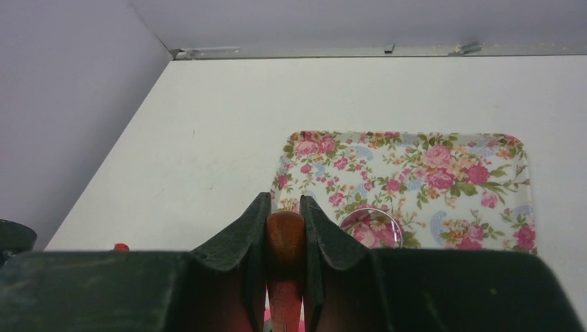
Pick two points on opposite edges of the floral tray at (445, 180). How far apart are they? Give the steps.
True size ≈ 29.6 cm
Edge pixels: (273, 182), (530, 194)
Size in the image = √((530 − 273)² + (194 − 182)²) = 257 px
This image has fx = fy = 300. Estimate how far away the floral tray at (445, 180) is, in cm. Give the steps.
Distance = focal length × true size ÷ size in the image = 300 × 29.6 ÷ 257 = 34.6 cm
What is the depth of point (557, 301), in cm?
3.1
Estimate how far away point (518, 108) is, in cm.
37.5
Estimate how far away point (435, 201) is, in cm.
34.7
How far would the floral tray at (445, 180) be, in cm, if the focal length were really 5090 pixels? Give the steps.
Distance = focal length × true size ÷ size in the image = 5090 × 29.6 ÷ 257 = 586.2 cm
